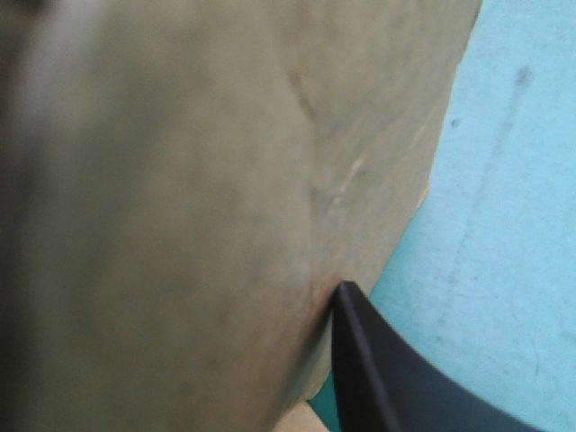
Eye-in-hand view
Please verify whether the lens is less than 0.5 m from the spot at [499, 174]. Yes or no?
yes
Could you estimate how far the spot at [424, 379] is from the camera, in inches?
2.9 in
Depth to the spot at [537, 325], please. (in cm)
16.9 cm
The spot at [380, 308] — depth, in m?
0.180 m
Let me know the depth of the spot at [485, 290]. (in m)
0.176 m
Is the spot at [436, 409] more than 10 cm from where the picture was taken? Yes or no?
no
